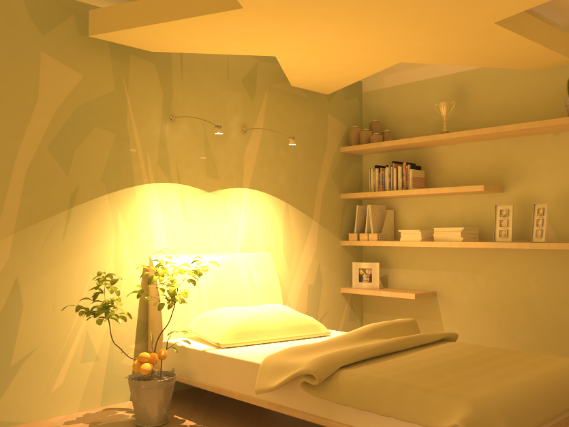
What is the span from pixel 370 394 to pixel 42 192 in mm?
2131

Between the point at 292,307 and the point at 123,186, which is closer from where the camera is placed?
the point at 123,186

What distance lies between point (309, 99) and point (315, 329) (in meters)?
2.02

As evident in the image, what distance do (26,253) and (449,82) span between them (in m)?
3.32

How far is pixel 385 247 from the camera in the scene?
518cm

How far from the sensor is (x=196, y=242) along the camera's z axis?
4.13 m

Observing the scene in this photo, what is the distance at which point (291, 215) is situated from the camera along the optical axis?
15.6ft

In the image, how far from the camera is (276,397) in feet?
9.64

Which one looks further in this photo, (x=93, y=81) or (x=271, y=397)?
(x=93, y=81)

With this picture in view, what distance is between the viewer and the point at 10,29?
10.9 feet

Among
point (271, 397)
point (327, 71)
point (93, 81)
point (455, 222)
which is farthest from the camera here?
point (455, 222)

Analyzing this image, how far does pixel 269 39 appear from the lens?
3488 millimetres

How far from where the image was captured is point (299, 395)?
282cm

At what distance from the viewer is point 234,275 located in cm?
419

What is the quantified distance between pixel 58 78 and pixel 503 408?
288 cm

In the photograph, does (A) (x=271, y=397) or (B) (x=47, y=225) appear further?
(B) (x=47, y=225)

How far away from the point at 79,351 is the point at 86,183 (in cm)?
98

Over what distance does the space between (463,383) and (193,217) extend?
2245mm

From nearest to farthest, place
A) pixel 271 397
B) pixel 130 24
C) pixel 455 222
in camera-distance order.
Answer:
1. pixel 271 397
2. pixel 130 24
3. pixel 455 222

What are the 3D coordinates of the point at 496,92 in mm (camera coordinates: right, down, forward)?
(1583, -904, 4475)

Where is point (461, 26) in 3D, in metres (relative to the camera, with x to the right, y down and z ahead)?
(0.96, -1.01, 3.24)

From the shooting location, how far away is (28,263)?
3354mm

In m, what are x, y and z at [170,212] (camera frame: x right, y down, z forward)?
(-0.75, -0.01, 3.99)
